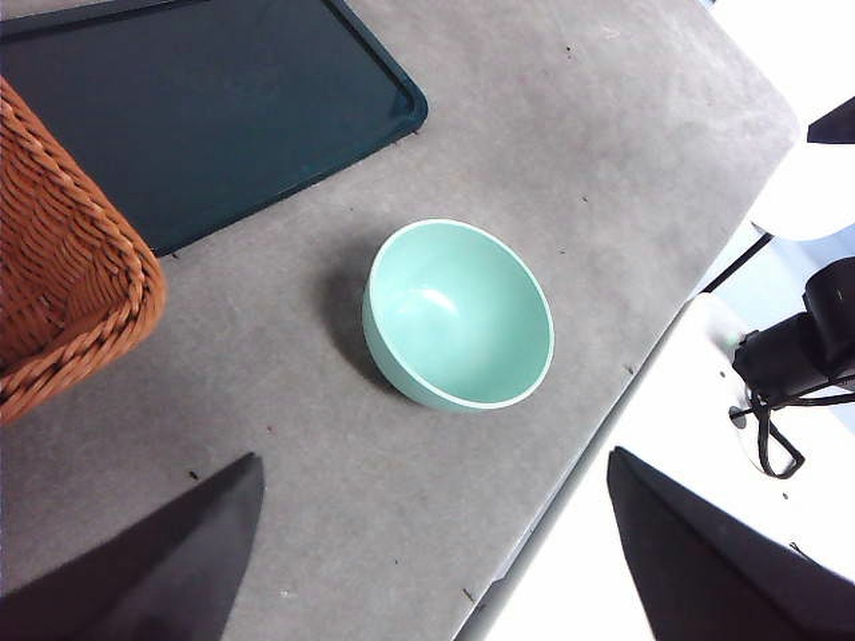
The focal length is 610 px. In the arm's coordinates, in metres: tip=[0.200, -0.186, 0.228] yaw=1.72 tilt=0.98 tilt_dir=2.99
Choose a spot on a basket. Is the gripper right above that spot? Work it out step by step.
Basket: at (55, 293)
Spot straight below the gripper: (263, 604)
Gap right in the picture ≈ -0.120 m
Gap up in the picture ≈ 0.123 m
Picture right, in the arm's axes = (cos(yaw), sin(yaw)) = (cos(1.72), sin(1.72)) = (-0.149, 0.989)
Picture up, in the arm's axes = (-sin(yaw), cos(yaw)) = (-0.989, -0.149)
Move = gap right * picture right + gap up * picture up = -0.120 * (-0.149, 0.989) + 0.123 * (-0.989, -0.149) = (-0.104, -0.137) m
New position = tip + move = (0.200, -0.186) + (-0.104, -0.137) = (0.096, -0.323) m
Length of the move = sqrt((-0.104)^2 + (-0.137)^2) = 0.172 m
Lined up (within 0.02 m)? 0.172 >= 0.02, so no
